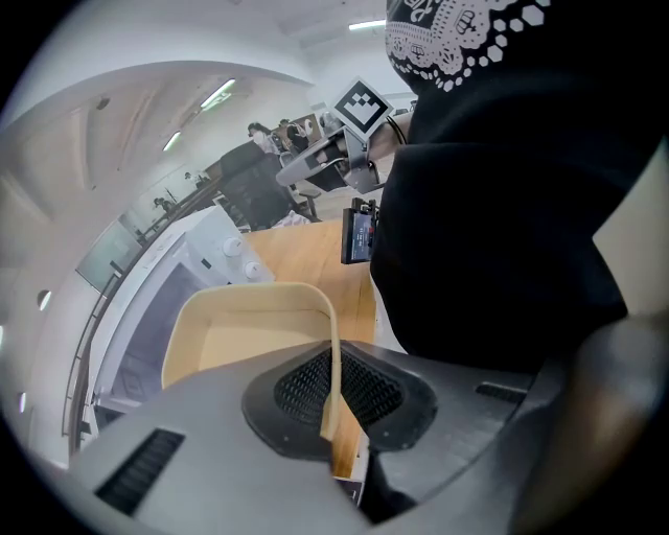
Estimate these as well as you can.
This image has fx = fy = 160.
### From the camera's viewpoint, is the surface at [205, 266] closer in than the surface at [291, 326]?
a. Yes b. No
b.

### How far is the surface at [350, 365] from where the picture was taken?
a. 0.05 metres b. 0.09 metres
b.

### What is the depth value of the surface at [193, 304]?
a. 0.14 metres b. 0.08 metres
a.

